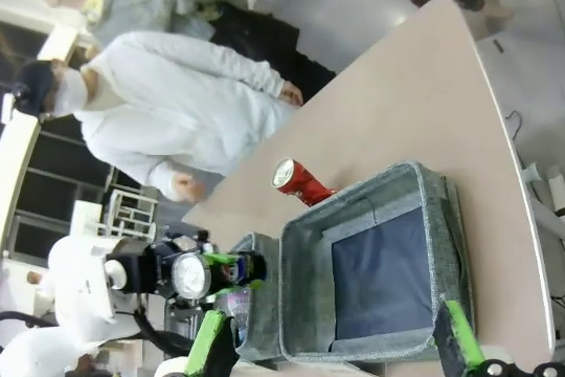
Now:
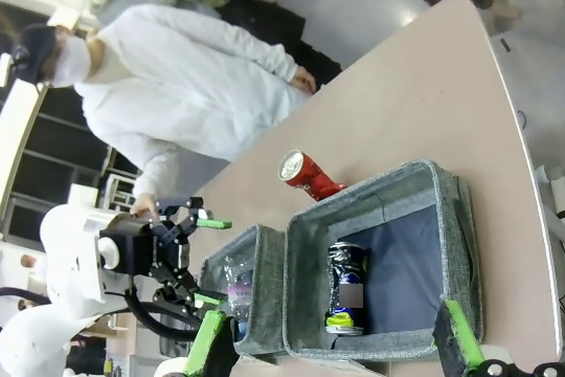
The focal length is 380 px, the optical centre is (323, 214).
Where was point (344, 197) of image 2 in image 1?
[335, 202]
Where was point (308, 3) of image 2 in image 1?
[302, 13]
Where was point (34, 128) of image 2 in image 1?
[36, 146]
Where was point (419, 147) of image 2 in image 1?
[407, 149]
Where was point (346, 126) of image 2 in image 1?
[338, 132]
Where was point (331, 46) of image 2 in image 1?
[326, 55]
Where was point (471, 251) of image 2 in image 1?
[459, 250]
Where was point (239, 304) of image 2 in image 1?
[238, 311]
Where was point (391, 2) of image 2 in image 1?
[384, 8]
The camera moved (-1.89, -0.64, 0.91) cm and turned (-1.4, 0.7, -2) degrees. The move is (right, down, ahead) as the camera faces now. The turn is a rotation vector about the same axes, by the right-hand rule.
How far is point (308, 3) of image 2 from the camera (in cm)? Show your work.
In image 1: (302, 13)
Lens distortion: too large to triangulate
Depth ≈ 279.9 cm
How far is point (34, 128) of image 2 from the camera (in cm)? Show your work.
In image 1: (36, 146)
Lens distortion: too large to triangulate
Depth ≈ 496.5 cm
